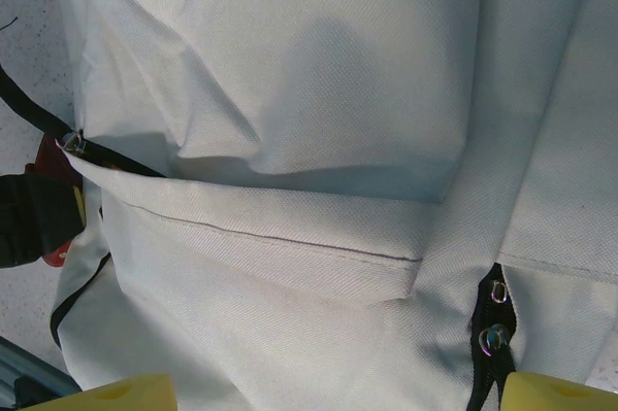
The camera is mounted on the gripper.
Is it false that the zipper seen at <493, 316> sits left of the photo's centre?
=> yes
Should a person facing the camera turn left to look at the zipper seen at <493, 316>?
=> yes
